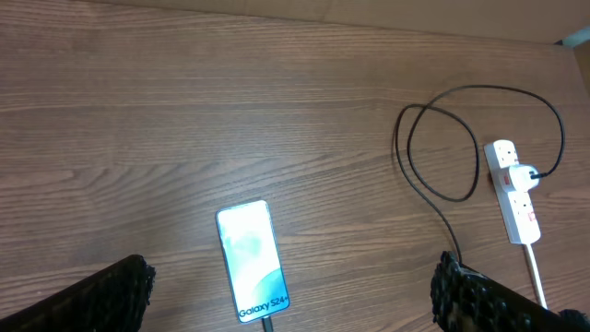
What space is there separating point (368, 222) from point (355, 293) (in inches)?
4.51

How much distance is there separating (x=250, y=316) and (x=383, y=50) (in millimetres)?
533

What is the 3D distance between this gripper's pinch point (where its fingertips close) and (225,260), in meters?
0.35

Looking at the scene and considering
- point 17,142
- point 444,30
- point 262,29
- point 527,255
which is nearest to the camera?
point 17,142

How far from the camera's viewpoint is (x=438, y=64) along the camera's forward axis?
0.64 metres

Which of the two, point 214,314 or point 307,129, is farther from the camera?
point 307,129

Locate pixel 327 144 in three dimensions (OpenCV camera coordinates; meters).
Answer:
(0.054, -0.038, 0.512)

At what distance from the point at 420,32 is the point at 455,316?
0.68 meters

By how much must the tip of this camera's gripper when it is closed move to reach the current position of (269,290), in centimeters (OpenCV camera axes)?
(-3.6, 14.2, 33.0)

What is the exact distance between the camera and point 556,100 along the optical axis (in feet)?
2.42

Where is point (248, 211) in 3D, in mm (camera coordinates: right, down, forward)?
(-70, 66, 439)

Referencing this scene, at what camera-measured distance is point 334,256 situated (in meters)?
0.47

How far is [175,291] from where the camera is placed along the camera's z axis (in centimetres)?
39.6

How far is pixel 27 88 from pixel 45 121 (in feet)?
0.16

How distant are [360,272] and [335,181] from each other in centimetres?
15.3

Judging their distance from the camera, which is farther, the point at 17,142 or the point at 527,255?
the point at 527,255

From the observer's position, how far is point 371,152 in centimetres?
53.6

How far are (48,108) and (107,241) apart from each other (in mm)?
195

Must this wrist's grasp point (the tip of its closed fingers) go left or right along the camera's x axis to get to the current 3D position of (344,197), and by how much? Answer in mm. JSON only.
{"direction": "right", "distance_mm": 81}

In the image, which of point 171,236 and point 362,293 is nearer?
point 171,236

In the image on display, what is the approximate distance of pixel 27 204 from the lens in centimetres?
36.7

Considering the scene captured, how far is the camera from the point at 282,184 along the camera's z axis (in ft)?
1.55

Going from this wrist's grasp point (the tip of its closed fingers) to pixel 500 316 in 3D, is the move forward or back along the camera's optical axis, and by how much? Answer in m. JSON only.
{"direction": "back", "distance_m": 0.028}

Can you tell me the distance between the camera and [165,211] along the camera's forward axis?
0.41 m

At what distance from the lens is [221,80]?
0.48 metres

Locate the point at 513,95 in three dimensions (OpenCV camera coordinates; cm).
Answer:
(50.5, -16.5, 69.0)

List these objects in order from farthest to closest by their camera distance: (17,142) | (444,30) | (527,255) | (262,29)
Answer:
(444,30), (527,255), (262,29), (17,142)
